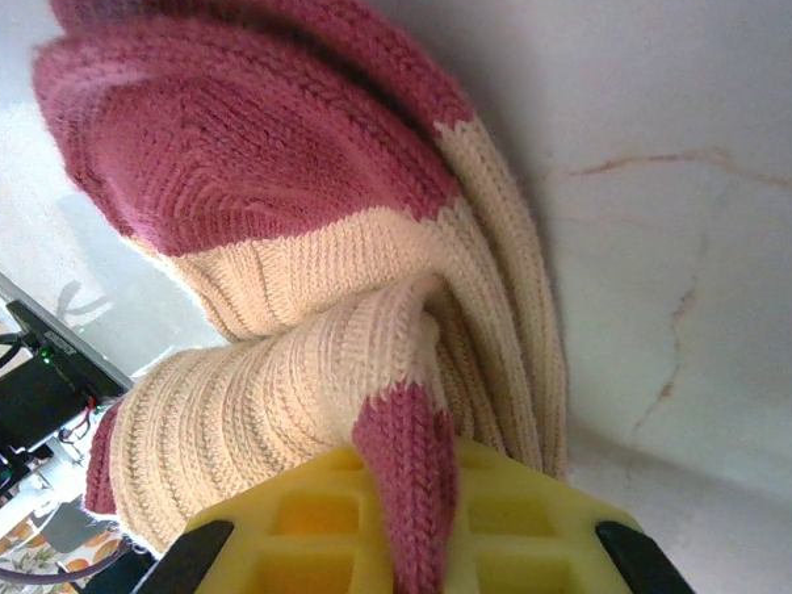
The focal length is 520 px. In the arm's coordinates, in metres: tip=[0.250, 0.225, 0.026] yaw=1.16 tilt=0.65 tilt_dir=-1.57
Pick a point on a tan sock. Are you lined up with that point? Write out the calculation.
Tan sock: at (255, 160)
Spot straight below the gripper: (466, 397)
Gap right in the picture ≈ -0.027 m
Gap up in the picture ≈ 0.052 m
Picture right, in the arm's axes = (cos(yaw), sin(yaw)) = (cos(1.16), sin(1.16)) = (0.399, 0.917)
Picture up, in the arm's axes = (-sin(yaw), cos(yaw)) = (-0.917, 0.399)
Move = gap right * picture right + gap up * picture up = -0.027 * (0.399, 0.917) + 0.052 * (-0.917, 0.399) = (-0.058, -0.004) m
New position = tip + move = (0.250, 0.225) + (-0.058, -0.004) = (0.192, 0.221) m
Length of the move = sqrt((-0.058)^2 + (-0.004)^2) = 0.058 m
Lined up (within 0.02 m)? 0.058 >= 0.02, so no
